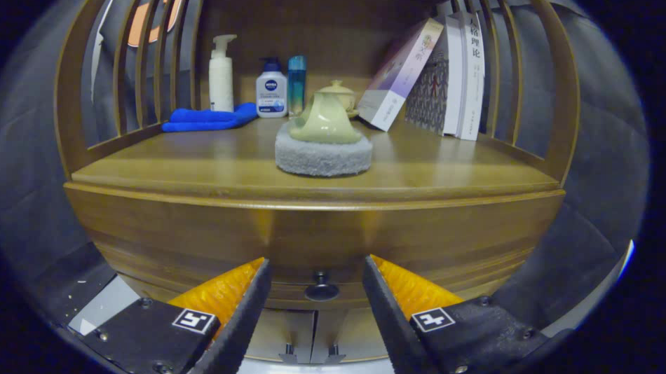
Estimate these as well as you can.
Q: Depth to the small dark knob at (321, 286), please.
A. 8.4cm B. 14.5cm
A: B
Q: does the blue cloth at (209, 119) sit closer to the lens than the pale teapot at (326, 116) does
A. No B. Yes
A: A
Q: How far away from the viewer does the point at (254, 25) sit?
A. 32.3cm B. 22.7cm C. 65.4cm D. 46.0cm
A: A
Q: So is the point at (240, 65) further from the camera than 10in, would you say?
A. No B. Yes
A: B
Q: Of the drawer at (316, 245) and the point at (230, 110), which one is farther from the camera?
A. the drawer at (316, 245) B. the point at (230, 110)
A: B
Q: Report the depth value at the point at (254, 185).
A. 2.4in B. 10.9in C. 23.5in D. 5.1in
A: D
